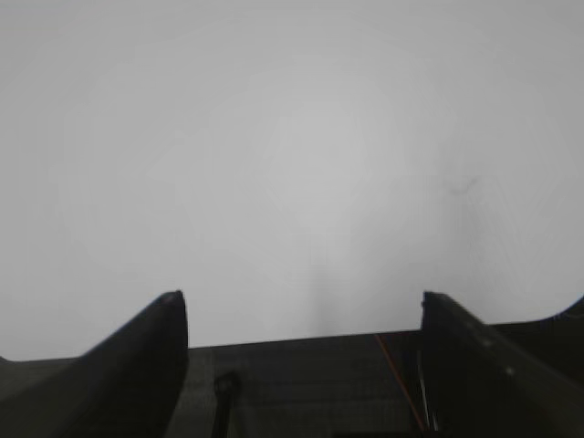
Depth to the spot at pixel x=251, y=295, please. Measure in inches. 13.3 in
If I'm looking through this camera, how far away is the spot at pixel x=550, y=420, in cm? 6.5 cm
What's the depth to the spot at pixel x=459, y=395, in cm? 9.4 cm
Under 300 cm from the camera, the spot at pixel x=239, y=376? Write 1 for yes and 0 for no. 1
